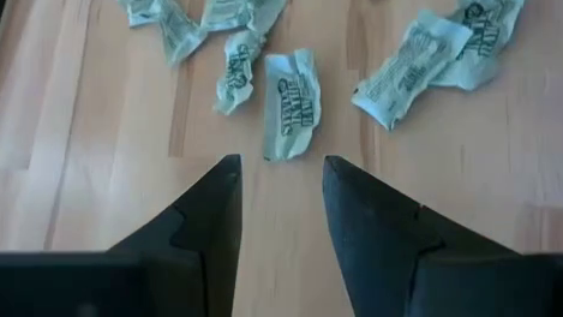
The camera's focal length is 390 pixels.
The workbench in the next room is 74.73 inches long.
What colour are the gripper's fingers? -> The gripper's fingers are black.
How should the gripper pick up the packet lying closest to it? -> Close the jaws gently around its sides and lift it straight up, so the thin wrapping doesn't tear.
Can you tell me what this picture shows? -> Several crumpled, pale packets with dark printing lie on a light wooden surface, with two black gripper fingers reaching in from the bottom.
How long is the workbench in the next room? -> 74.73 inches
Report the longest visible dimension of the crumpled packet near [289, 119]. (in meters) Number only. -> 0.056
